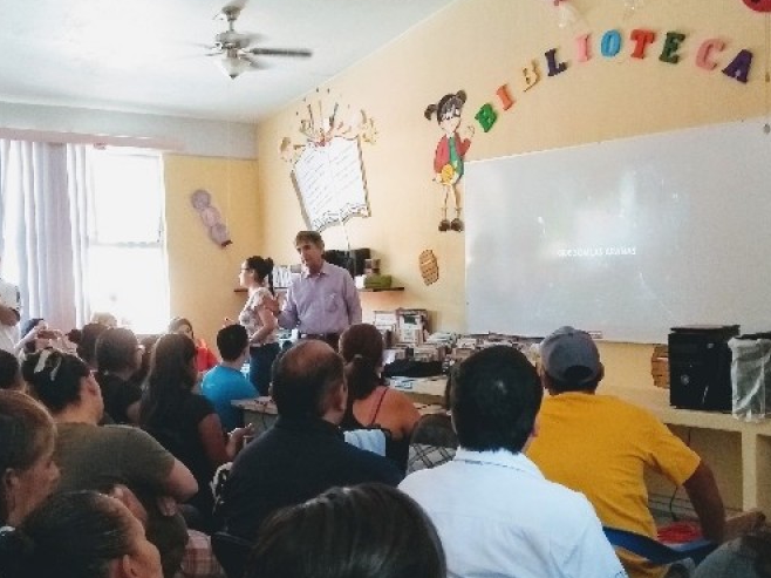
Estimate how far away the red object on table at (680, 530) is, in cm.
264.1
